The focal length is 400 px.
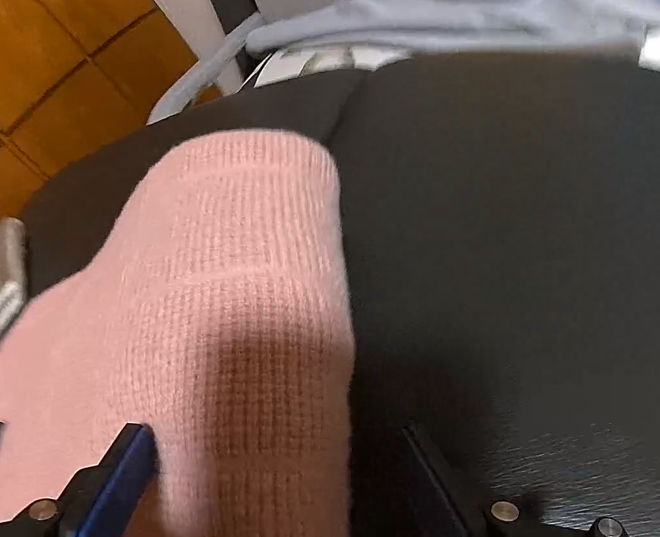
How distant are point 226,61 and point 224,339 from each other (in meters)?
0.80

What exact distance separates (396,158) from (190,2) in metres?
1.35

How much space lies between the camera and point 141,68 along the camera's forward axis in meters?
1.12

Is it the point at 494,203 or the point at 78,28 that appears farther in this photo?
the point at 78,28

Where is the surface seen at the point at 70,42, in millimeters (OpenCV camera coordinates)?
(-739, -726, 877)

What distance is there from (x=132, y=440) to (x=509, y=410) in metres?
0.11

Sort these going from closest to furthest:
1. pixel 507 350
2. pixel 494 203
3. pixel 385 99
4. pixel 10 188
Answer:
pixel 507 350 < pixel 494 203 < pixel 385 99 < pixel 10 188

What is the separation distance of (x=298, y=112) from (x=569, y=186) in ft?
0.71

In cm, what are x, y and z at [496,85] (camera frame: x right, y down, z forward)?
(11.1, -12.1, 22.5)

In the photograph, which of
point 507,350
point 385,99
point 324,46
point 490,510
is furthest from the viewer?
point 324,46

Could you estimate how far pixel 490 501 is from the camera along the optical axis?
0.07 meters

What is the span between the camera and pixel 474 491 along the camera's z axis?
7.3 cm

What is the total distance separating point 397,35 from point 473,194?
0.49 metres

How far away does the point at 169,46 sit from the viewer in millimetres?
1205

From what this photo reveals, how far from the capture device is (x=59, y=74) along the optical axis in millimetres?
871

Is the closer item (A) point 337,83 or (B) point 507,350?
(B) point 507,350

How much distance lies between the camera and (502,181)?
0.17 m

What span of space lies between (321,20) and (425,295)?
676mm

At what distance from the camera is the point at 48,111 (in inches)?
33.89

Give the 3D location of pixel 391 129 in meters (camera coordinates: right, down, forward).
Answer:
(0.039, -0.085, 0.231)

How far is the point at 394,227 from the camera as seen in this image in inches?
7.00

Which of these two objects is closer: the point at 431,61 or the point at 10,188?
the point at 431,61

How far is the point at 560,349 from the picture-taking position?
0.12 metres
